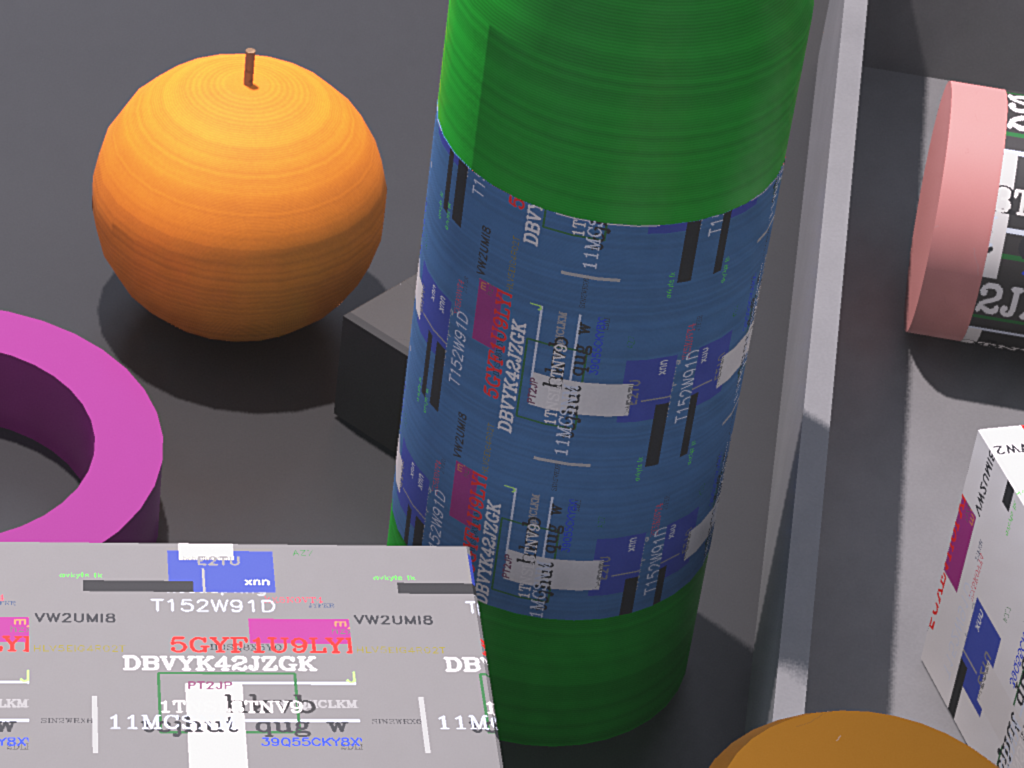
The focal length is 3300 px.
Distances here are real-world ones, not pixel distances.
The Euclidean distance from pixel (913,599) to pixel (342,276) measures 7 inches.
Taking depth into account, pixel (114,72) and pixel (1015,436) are 13 inches apart.
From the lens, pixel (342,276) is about 34 inches away.
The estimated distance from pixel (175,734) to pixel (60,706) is 1 inch.
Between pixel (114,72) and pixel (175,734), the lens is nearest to pixel (175,734).
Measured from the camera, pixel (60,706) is 26 inches away.
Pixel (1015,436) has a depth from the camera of 30 inches.
